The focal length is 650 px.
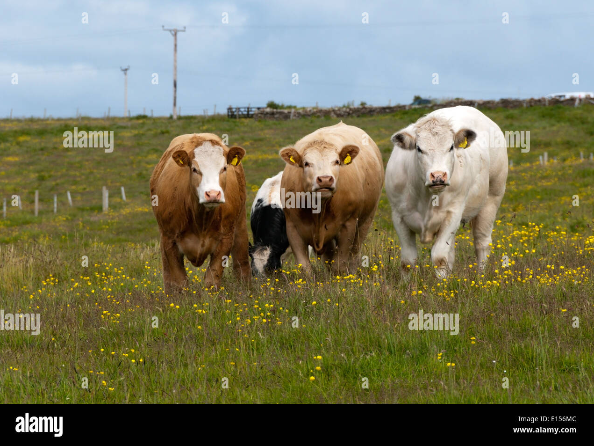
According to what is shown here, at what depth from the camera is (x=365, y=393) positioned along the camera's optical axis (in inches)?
183

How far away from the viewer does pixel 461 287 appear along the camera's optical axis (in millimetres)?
6831

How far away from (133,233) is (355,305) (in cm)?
1627

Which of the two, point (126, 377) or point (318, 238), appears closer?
point (126, 377)

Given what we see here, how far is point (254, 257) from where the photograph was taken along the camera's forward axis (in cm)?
926

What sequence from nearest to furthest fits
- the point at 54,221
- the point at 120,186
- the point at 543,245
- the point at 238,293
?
the point at 238,293
the point at 543,245
the point at 54,221
the point at 120,186

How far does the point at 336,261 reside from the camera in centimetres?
870

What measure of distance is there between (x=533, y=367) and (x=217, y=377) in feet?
7.88

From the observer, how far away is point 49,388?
4876 millimetres

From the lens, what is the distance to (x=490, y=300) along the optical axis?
628 centimetres

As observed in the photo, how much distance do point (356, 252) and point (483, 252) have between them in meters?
1.80

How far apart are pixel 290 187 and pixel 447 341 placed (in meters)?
3.94

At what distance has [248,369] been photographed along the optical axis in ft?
16.4

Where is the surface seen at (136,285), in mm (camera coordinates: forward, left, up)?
(9160, 2265, -876)

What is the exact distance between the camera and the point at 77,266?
11.4 meters

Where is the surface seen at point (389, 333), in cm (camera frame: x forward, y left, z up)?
(537, -76, -91)

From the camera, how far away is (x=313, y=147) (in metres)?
8.34

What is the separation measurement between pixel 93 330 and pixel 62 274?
482 centimetres

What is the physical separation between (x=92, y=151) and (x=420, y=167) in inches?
1450

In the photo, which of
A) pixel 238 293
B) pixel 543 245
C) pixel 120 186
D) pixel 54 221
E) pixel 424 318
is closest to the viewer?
pixel 424 318

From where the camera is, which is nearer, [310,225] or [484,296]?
[484,296]

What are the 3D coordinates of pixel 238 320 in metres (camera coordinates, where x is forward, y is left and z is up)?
(6.17, 0.56, -0.92)
